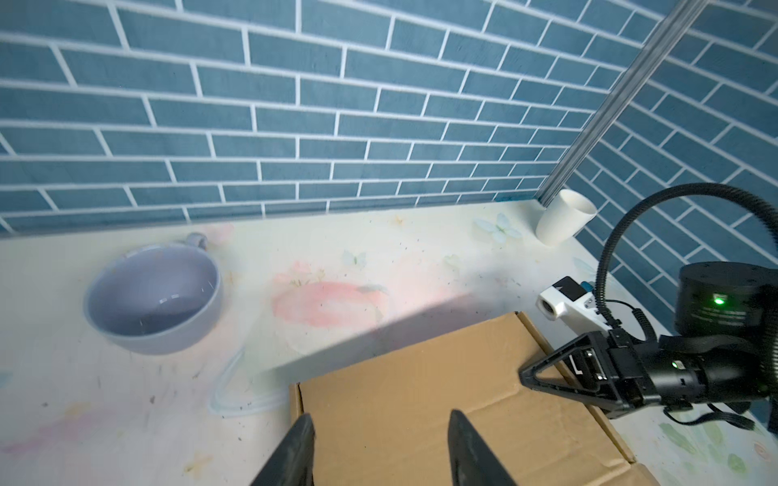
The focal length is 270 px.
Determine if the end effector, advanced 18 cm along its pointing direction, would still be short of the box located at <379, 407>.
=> No
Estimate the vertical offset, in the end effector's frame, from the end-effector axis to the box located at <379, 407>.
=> Down 14.4 cm
